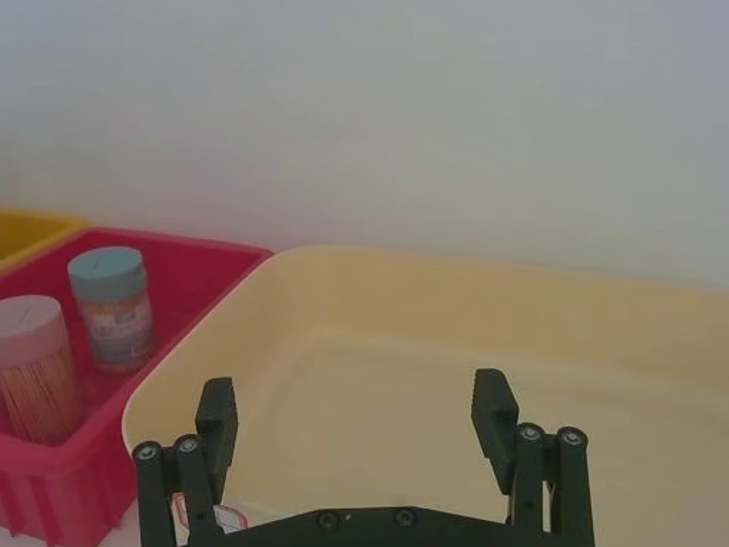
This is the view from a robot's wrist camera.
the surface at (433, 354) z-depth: 0.413 m
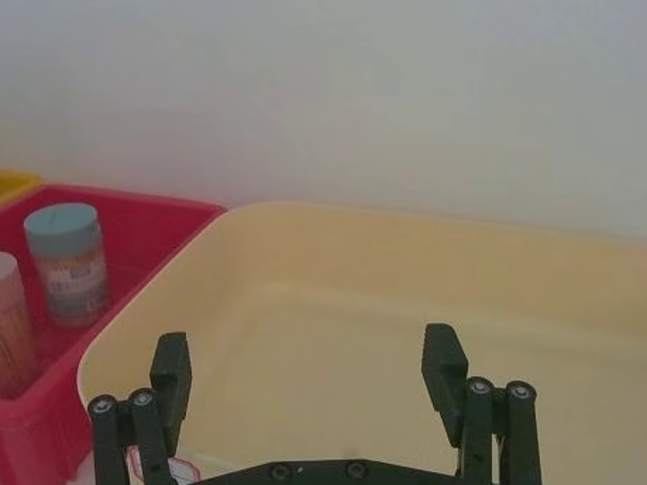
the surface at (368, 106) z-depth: 0.405 m
